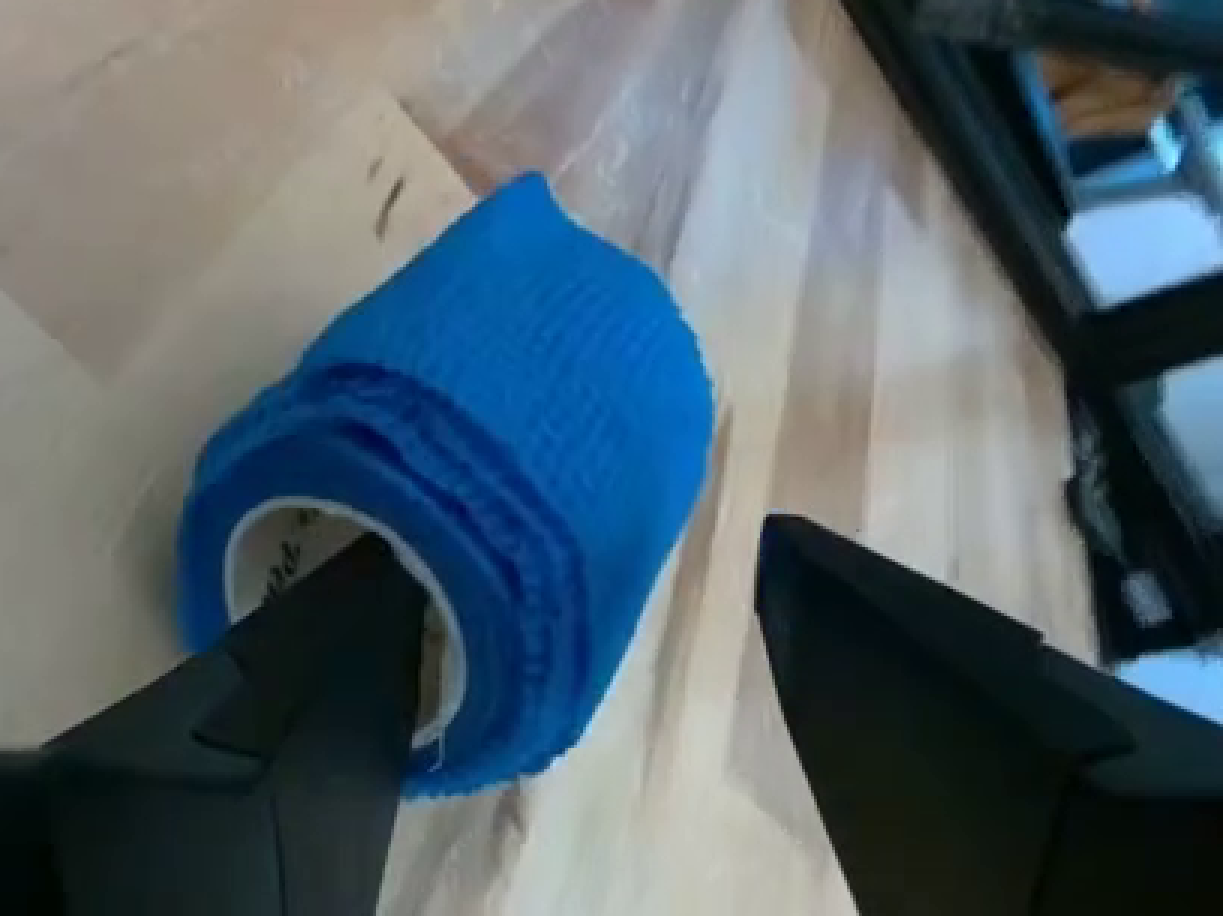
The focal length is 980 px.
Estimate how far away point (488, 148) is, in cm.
19.3
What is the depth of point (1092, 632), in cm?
39.5
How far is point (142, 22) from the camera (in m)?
0.140
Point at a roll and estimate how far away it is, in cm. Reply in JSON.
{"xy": [482, 424], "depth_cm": 9.1}
